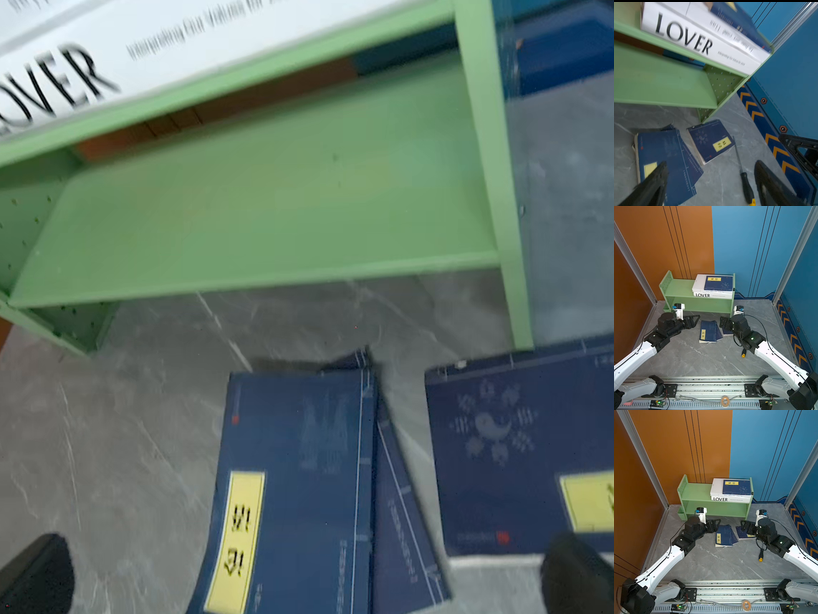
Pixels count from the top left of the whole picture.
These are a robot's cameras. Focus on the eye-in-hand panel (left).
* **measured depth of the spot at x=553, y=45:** 18 inches
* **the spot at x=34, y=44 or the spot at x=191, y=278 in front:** The spot at x=34, y=44
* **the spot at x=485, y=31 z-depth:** 7 inches
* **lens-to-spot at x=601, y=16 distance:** 17 inches
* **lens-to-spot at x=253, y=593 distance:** 14 inches
